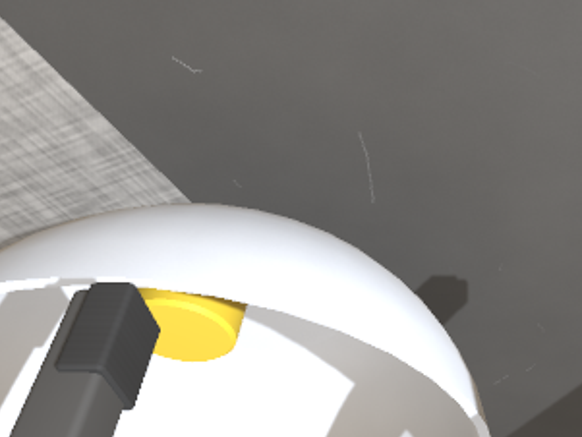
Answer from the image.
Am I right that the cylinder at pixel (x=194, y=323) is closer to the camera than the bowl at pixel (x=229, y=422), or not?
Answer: Yes.
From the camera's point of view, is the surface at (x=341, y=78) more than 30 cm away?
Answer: No.
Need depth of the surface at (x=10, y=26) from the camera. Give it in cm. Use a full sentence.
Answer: Relative to the camera, the surface at (x=10, y=26) sits at a depth of 19.1 cm.
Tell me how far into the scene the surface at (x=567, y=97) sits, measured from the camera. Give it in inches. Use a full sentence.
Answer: The estimated depth of the surface at (x=567, y=97) from the camera is 6.6 in.
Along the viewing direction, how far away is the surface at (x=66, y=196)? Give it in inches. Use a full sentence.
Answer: In camera coordinates, the surface at (x=66, y=196) has a depth of 9.3 in.
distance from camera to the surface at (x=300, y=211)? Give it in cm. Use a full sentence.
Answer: The surface at (x=300, y=211) is at a depth of 22.2 cm.
